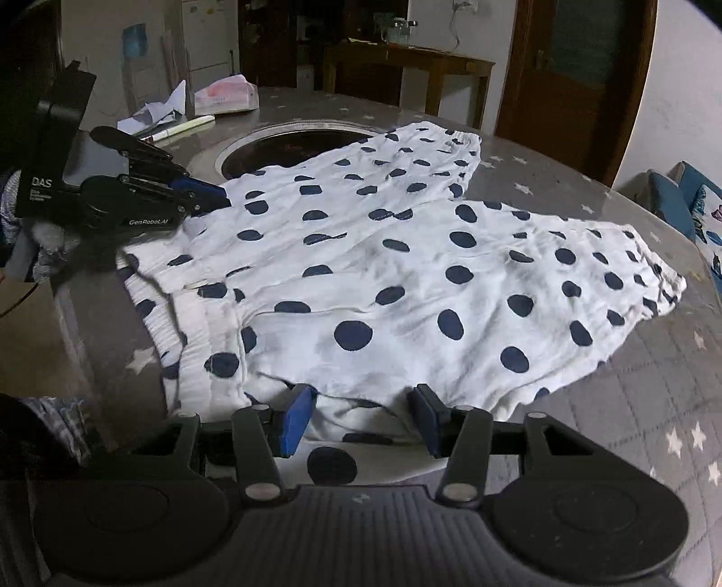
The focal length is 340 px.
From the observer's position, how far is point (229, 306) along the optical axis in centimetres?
19.4

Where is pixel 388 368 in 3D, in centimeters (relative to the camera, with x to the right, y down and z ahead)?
(1.4, 2.7, 17.0)

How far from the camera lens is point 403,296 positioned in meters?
0.207

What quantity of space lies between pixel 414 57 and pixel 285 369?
5.711 ft

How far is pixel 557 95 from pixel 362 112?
2008 mm

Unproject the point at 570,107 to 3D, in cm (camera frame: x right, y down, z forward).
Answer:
(141.3, -141.3, 160.1)

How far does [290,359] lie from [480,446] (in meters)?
0.118

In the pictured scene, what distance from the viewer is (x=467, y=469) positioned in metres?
0.064

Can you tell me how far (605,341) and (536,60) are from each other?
2.437m

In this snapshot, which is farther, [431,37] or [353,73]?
[353,73]

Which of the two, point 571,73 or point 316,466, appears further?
point 571,73

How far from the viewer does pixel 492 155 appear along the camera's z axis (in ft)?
1.494

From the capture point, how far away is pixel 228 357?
16.9 cm

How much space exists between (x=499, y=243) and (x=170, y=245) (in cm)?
27.6

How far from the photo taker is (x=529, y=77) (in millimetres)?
1645

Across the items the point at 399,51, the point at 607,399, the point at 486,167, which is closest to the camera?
the point at 607,399

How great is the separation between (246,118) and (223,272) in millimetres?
502

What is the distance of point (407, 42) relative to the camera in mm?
1611

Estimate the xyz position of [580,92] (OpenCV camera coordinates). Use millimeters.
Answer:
(1458, -1492, 1489)

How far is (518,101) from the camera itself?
1763 mm

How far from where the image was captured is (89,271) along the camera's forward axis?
0.239 m

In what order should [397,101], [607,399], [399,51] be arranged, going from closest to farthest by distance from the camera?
[607,399] → [399,51] → [397,101]

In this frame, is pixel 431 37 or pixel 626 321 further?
pixel 431 37
